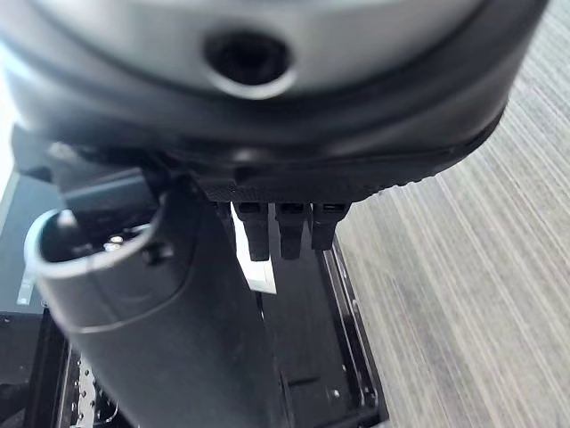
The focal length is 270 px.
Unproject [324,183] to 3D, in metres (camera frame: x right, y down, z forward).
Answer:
(0.011, -0.011, 0.074)

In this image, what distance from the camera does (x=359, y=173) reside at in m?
0.068

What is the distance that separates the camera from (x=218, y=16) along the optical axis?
38 millimetres

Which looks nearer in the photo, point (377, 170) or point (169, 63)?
point (169, 63)

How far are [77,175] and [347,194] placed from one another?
0.068 meters

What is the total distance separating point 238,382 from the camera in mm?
73

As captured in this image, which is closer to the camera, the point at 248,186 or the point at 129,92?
the point at 129,92

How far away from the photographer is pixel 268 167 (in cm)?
6.1

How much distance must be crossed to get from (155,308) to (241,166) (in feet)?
0.115

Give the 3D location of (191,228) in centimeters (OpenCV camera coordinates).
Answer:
(-2.0, 0.1, 5.9)

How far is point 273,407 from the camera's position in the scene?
0.088m

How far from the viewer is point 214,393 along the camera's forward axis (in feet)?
0.229

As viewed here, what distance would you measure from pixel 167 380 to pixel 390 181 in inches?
2.93

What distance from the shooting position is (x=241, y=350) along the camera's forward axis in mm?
73

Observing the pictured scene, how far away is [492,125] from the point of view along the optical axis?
0.062m

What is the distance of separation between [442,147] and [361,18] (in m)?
0.036

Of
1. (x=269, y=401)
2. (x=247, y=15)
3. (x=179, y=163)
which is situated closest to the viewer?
(x=247, y=15)

